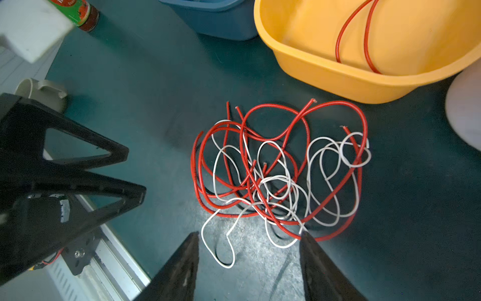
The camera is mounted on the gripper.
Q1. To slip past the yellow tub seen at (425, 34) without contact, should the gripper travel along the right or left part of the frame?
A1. Left.

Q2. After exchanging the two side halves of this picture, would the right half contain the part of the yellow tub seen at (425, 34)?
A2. No.

